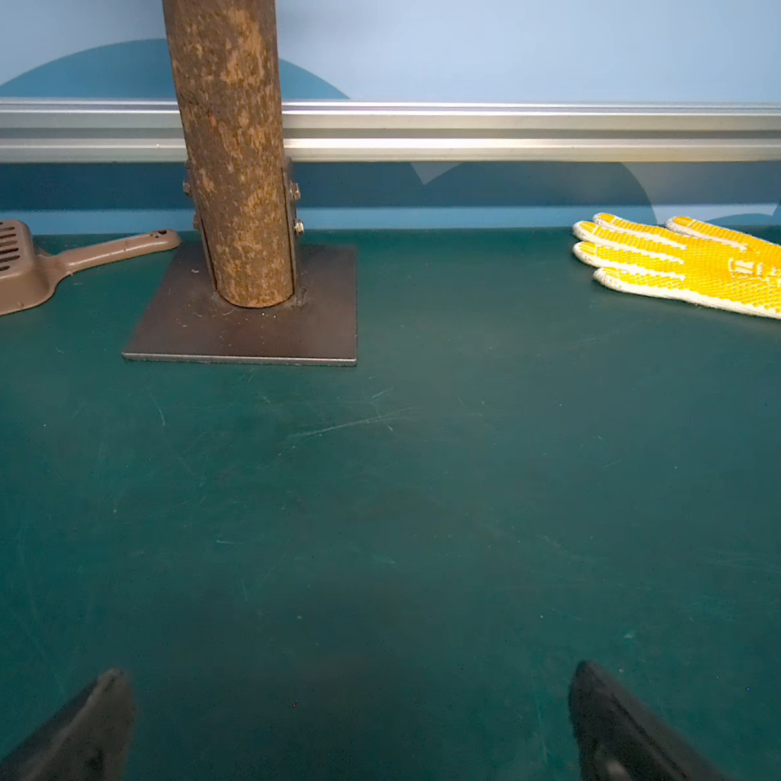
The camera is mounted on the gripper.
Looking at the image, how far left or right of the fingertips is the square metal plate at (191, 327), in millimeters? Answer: Left: 105 mm
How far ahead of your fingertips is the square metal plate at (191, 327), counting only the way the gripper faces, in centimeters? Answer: About 21.4 cm
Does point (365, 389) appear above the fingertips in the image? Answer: Yes
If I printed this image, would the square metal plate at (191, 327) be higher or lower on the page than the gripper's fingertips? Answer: Higher
